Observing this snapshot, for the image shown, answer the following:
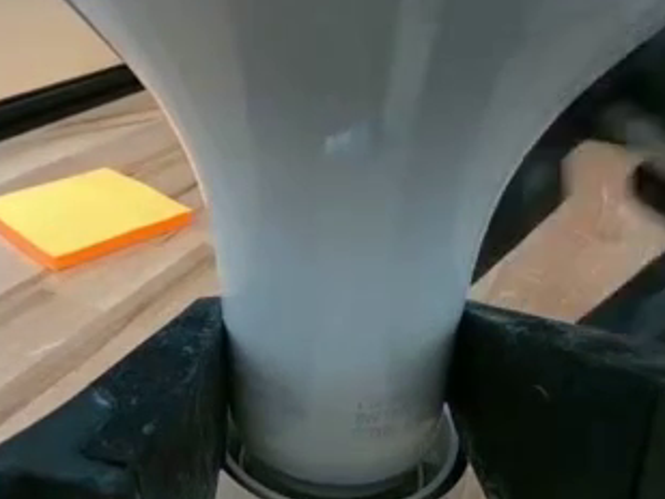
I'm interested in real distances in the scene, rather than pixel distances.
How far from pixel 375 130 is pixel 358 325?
2.7 cm

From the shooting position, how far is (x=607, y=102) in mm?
186

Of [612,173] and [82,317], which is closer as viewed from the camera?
[82,317]

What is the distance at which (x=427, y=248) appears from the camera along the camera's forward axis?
0.081 m

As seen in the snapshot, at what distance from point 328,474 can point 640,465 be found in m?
0.044

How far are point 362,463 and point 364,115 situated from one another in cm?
5.2

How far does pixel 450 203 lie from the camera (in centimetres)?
7.8

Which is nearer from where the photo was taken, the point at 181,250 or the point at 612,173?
the point at 181,250

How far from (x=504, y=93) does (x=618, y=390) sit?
2.9cm

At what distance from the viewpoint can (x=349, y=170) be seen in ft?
0.235

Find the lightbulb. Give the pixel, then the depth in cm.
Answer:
(377,74), 6.3 cm

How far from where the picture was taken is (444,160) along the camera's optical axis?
0.073 m

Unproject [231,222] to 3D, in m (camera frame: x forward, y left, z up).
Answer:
(0.082, 0.012, 0.003)

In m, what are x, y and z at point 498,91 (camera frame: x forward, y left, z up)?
(0.068, -0.016, 0.015)

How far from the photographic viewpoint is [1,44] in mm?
636

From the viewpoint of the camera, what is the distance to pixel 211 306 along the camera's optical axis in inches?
3.95

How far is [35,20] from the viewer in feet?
2.423

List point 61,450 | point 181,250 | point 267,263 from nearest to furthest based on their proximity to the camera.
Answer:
point 61,450
point 267,263
point 181,250
